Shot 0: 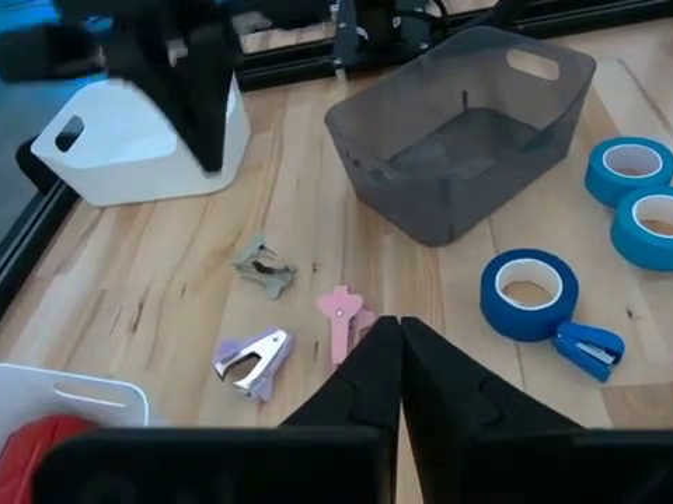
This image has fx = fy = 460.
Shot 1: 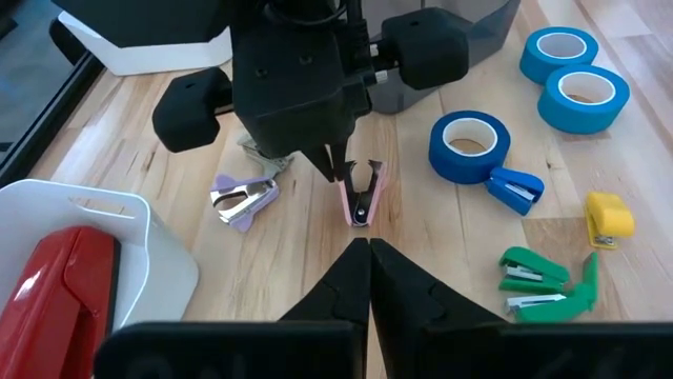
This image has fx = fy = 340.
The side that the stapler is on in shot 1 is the left.
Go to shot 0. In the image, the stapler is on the right.
